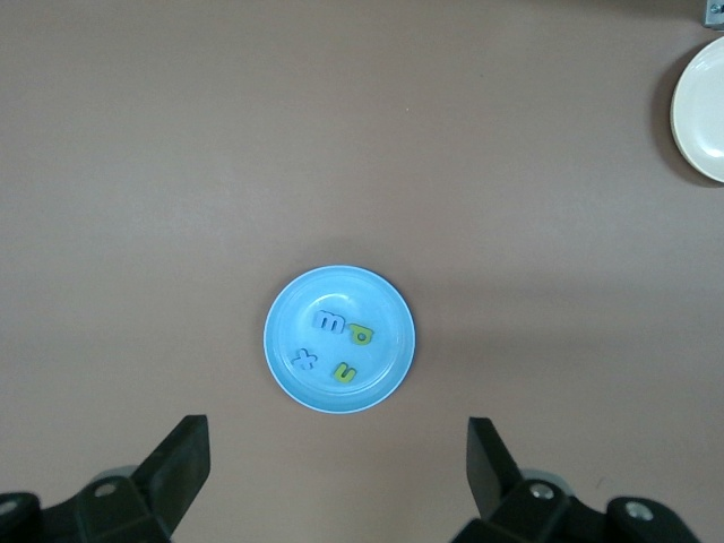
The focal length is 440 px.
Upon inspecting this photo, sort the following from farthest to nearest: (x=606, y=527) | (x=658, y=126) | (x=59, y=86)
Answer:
(x=658, y=126), (x=59, y=86), (x=606, y=527)

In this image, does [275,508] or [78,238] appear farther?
[275,508]

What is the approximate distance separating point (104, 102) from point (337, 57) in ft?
1.025

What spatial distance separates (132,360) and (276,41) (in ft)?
1.545

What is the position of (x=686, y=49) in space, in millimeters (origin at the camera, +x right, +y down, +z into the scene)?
(441, -313, 600)

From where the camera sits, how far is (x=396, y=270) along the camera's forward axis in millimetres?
603

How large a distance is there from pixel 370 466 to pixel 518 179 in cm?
45.2

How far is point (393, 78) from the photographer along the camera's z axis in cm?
58.5

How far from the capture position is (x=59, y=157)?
573mm

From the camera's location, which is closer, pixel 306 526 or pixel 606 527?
pixel 606 527

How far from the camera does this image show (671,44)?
0.599m

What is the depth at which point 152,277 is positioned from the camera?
1.934 ft

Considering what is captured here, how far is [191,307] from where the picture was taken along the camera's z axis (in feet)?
1.950

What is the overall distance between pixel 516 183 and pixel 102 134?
0.559 meters

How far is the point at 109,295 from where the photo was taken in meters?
0.588

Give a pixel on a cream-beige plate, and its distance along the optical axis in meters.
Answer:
(703, 113), 0.596 meters

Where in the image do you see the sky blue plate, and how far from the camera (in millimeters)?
[362,293], 598 millimeters

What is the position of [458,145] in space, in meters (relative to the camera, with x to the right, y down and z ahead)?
(0.127, -0.178, 0.595)

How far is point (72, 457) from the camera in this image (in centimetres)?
60.1
